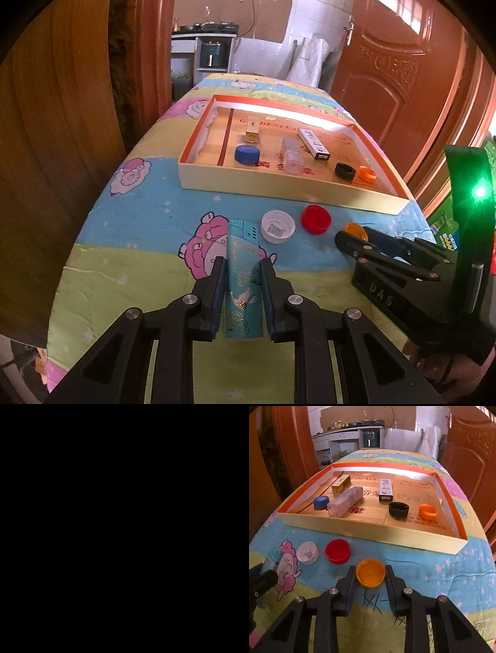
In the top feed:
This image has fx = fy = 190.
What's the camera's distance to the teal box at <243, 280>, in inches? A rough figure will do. The camera is 5 in from the teal box at <243, 280>.
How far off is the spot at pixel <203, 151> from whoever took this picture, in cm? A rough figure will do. Depth: 23 cm.
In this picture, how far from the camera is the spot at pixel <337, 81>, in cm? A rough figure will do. About 91 cm from the camera.
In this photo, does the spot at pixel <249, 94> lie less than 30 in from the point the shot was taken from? yes
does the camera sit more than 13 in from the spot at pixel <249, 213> no
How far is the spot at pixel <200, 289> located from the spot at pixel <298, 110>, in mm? It comes to 362 mm.
